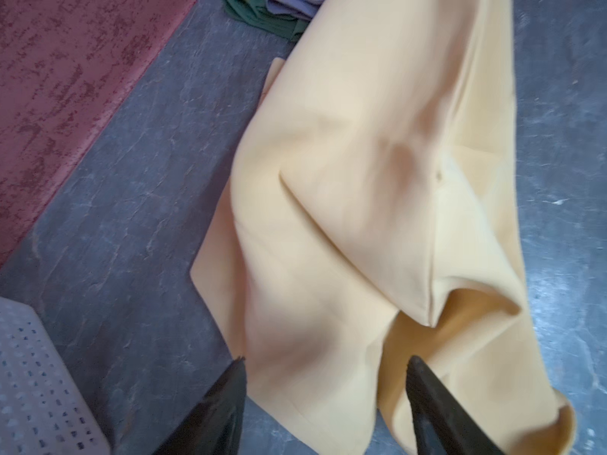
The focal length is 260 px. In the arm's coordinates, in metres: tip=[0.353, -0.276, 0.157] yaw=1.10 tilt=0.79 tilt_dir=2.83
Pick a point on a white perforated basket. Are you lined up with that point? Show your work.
White perforated basket: at (27, 411)
Where the gripper would land, going straight down: (352, 336)
Offset right in the image: about -0.249 m
Offset up in the image: about -0.048 m
Image right, in the arm's axes = (cos(yaw), sin(yaw)) = (cos(1.10), sin(1.10)) = (0.454, 0.891)
Image up, in the arm's axes = (-sin(yaw), cos(yaw)) = (-0.891, 0.454)
Move = offset right * image right + offset up * image up = -0.249 * (0.454, 0.891) + (-0.048) * (-0.891, 0.454) = (-0.070, -0.244) m
New position = tip + move = (0.353, -0.276) + (-0.070, -0.244) = (0.283, -0.520) m
Distance to move = sqrt((-0.070)^2 + (-0.244)^2) = 0.254 m
Lined up (within 0.02 m)? 0.254 >= 0.02, so no
